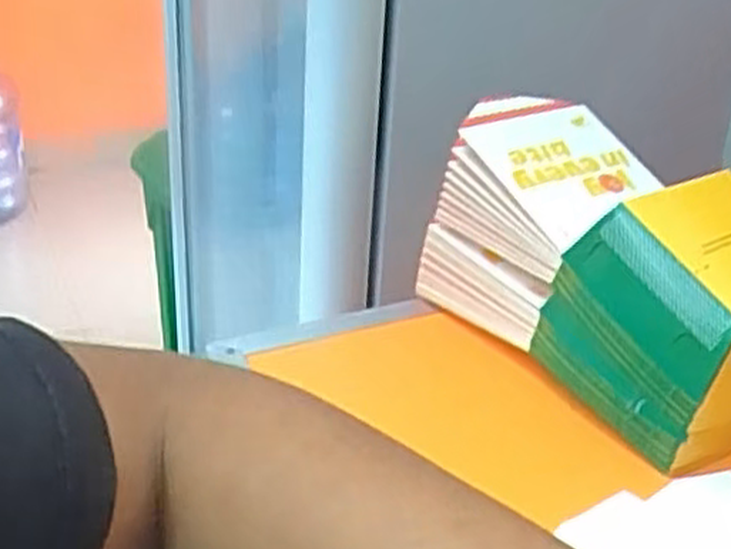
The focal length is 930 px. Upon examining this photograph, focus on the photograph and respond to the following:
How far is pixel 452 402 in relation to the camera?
0.62 m

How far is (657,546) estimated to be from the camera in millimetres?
460

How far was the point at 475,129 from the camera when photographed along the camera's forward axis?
1.889 ft

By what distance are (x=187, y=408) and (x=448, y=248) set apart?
30.0cm

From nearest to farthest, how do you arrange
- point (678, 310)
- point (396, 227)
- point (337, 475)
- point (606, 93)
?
point (337, 475), point (678, 310), point (606, 93), point (396, 227)

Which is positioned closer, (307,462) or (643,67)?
(307,462)

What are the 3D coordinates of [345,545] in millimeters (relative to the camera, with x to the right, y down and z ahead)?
(-6, 87, 303)

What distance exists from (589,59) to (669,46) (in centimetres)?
8.8

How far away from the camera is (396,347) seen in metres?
0.60

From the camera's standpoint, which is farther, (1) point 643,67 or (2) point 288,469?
(1) point 643,67

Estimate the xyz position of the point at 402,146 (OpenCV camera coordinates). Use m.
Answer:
(0.042, -0.144, 1.042)

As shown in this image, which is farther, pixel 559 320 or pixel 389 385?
pixel 389 385

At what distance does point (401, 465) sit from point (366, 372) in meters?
0.28

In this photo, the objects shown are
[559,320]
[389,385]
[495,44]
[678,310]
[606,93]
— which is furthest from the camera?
[606,93]

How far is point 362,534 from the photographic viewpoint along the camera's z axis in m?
0.30

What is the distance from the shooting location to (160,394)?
334 millimetres

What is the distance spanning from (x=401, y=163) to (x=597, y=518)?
67.3 centimetres

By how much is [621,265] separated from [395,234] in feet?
2.47

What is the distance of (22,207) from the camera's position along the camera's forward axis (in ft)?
7.08

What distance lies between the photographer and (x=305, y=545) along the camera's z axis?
0.31m

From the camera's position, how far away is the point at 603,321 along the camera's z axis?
0.49m

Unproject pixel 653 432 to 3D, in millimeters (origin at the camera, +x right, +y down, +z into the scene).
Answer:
(148, 81, 472)

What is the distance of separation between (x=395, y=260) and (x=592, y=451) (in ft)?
2.30
